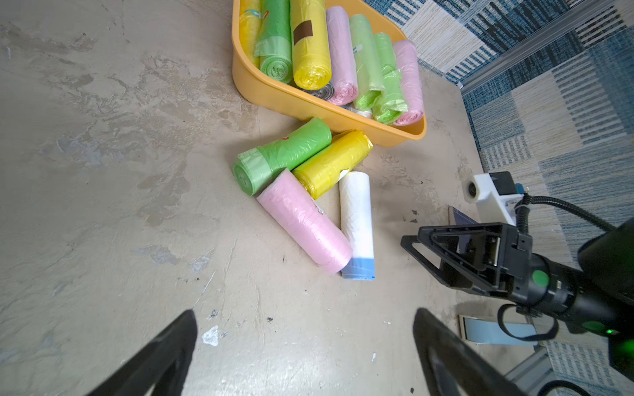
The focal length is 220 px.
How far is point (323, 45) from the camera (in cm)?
25.4
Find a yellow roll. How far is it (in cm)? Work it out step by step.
Position in the image: (322, 171)
Edge pixels: (324, 148), (345, 174)
Apparent size = sqrt((345 - 324)**2 + (174 - 148)**2) = 33 px
Actual size ~ 4.5 cm
Distance from the camera = focal length * actual size / apparent size = 220 * 4.5 / 33 = 30.0 cm
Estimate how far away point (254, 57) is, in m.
0.275
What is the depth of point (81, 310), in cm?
18.4
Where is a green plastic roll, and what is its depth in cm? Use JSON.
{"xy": [261, 164], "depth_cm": 25.8}
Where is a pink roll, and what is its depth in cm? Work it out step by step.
Position in the image: (289, 204)
Edge pixels: (271, 183), (346, 263)
Apparent size = sqrt((346 - 271)**2 + (263 - 183)**2) = 110 px
Actual size ~ 12.8 cm
Distance from the camera = focal length * actual size / apparent size = 220 * 12.8 / 110 = 25.6 cm
